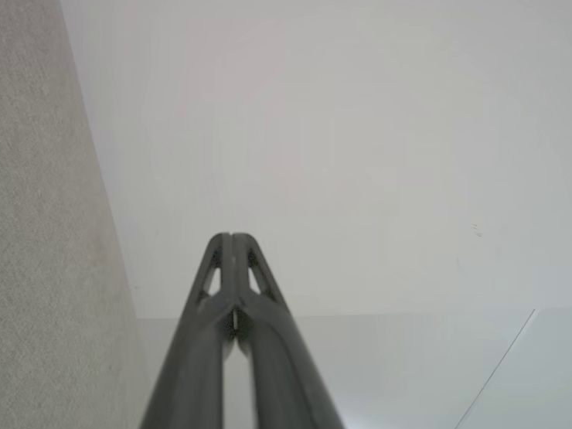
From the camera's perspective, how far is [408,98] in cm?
58.4

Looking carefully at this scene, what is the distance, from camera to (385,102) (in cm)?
58.5

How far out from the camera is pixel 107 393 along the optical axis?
39.7 centimetres

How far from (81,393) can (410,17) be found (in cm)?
56.9

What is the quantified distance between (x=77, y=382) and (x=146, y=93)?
38.9 centimetres

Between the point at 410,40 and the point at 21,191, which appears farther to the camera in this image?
the point at 410,40

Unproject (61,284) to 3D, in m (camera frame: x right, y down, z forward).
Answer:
(-0.177, 0.055, 0.286)

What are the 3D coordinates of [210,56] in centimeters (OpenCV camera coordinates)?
(-10.4, -22.1, 51.1)

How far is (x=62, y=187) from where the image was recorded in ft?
0.954

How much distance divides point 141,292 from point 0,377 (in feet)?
1.996

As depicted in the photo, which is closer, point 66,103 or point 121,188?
point 66,103

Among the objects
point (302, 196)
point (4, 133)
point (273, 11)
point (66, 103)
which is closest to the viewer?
point (4, 133)

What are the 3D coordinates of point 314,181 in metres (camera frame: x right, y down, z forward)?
(0.047, -0.059, 0.665)

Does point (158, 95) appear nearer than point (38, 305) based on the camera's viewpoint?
No

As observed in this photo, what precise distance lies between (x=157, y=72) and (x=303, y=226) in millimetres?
374

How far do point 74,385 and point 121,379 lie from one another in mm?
158

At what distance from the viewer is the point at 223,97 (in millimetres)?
550

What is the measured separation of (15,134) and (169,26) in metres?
0.323

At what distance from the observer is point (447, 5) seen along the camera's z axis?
19.55 inches

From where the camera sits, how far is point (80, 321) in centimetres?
32.4

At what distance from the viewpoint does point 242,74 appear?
20.98 inches

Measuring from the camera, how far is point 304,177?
657 millimetres

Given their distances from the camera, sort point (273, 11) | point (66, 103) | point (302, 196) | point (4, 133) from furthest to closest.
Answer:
1. point (302, 196)
2. point (273, 11)
3. point (66, 103)
4. point (4, 133)
